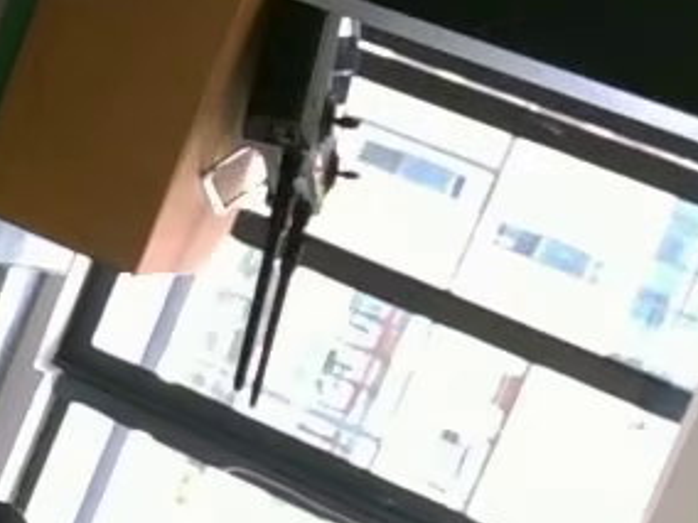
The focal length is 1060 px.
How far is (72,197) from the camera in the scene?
1.976 feet

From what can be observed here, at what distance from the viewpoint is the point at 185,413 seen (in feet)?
9.662

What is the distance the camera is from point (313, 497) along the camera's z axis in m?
2.992

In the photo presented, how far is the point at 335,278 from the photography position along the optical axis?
3079mm

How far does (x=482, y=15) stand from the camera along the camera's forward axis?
0.445 meters

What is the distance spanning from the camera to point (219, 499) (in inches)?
118.28

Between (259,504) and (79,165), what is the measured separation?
2.514 metres

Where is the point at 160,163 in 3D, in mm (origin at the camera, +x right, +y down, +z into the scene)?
(-108, -56, 597)

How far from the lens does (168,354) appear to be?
9.666ft

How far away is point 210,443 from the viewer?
2.947 meters

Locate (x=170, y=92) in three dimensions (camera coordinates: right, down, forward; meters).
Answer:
(-0.101, -0.096, 0.594)

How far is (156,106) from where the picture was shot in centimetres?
59.5

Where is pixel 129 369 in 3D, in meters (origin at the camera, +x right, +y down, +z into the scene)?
(-0.624, 0.306, 2.937)
